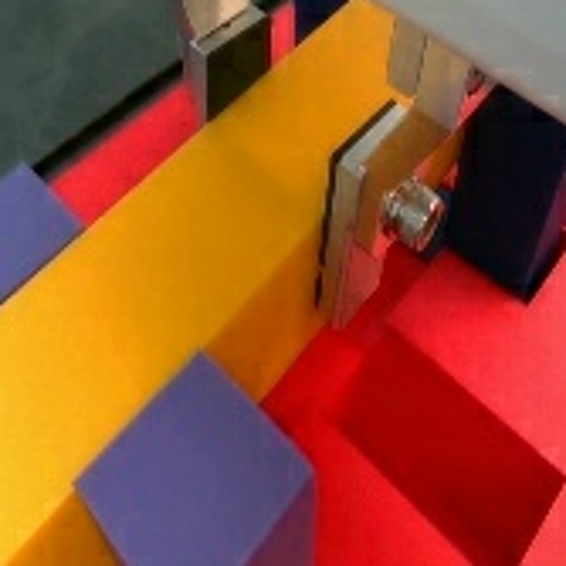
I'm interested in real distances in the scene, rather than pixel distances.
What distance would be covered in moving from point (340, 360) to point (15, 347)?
0.354ft

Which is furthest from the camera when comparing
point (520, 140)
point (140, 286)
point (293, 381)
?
point (293, 381)

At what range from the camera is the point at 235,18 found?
13.2 centimetres

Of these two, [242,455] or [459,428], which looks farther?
[459,428]

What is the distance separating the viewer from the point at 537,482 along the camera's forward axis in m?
0.15

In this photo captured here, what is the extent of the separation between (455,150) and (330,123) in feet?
0.19

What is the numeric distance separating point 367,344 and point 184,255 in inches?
3.50

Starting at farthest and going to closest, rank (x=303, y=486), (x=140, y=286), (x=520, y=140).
(x=520, y=140) → (x=140, y=286) → (x=303, y=486)

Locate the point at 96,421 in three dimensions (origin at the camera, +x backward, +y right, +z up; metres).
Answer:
(-0.093, -0.034, -0.019)

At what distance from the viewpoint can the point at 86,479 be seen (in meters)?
0.09

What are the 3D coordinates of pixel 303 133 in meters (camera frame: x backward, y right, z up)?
(-0.132, 0.005, 0.027)

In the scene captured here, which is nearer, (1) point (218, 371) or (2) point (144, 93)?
(1) point (218, 371)

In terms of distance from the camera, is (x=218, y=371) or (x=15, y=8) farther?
(x=15, y=8)

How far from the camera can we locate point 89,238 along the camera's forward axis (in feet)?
0.37

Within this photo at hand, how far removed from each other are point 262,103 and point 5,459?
0.283 feet

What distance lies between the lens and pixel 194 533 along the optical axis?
8.3 cm

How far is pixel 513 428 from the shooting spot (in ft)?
0.50

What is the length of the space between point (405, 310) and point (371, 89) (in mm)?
60

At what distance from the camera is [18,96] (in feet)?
1.00

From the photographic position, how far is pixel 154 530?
83 millimetres

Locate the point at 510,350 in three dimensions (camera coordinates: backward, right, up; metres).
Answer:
(-0.167, 0.070, -0.016)

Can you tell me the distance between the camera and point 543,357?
16.5 centimetres

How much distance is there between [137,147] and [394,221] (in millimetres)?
149
